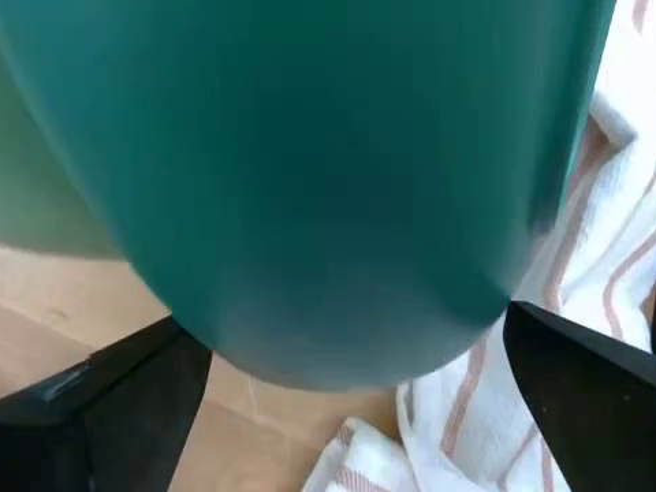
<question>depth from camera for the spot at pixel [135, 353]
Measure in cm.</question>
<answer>7.4 cm</answer>
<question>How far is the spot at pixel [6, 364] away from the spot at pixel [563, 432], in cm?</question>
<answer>16.1 cm</answer>
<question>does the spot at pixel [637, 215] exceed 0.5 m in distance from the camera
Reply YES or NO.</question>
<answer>NO</answer>
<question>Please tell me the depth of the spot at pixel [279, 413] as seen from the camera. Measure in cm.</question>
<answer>16.8 cm</answer>
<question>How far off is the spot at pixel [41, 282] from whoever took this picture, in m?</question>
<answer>0.151 m</answer>
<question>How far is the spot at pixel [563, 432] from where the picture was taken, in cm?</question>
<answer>8.7 cm</answer>
